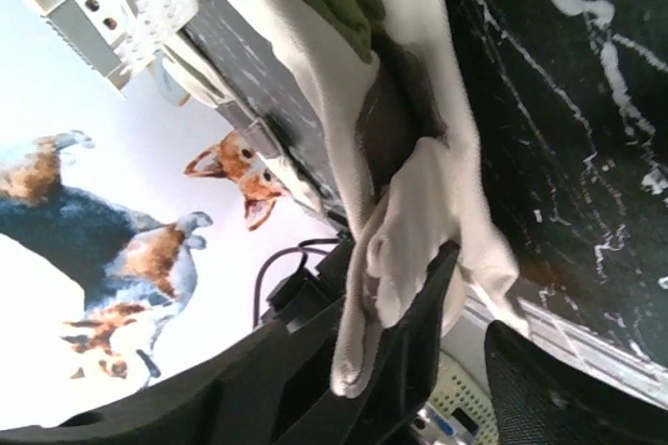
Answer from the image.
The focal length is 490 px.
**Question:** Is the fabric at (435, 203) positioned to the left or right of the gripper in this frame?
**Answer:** Right

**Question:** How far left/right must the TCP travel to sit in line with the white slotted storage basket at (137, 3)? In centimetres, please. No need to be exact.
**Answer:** 14 cm left

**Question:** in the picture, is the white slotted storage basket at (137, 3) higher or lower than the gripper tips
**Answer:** Higher

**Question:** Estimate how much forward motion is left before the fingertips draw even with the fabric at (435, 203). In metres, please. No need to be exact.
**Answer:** 0.05 m

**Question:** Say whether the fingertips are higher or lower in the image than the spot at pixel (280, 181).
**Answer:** Lower

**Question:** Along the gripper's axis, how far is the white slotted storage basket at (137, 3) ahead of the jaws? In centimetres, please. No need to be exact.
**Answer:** 20 cm

